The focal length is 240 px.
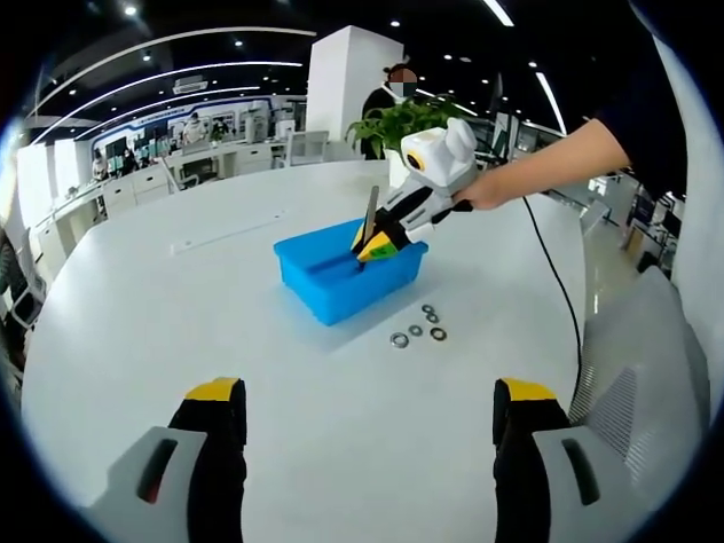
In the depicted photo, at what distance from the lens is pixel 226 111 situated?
4132 millimetres

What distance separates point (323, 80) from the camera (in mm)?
2650

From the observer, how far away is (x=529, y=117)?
364.3 centimetres

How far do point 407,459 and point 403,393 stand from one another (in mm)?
62

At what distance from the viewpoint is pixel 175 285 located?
0.278 metres

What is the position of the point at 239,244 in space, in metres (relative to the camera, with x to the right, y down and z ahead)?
(-0.216, -0.048, 0.387)

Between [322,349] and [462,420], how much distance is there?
0.146m

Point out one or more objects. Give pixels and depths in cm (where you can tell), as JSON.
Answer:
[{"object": "container", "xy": [329, 278]}, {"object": "washers", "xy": [416, 331], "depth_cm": 25.3}]

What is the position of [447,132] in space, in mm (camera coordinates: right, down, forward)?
(90, -148, 214)

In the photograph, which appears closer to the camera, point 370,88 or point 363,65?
point 363,65

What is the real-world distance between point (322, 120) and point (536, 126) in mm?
4869

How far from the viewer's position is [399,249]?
282 mm

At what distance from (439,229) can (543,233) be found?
0.394 metres

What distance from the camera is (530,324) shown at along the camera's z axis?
0.858ft

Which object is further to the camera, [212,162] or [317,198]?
[212,162]

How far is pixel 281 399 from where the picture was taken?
17.5 centimetres

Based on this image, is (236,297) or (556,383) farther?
(236,297)

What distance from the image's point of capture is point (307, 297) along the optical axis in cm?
25.5
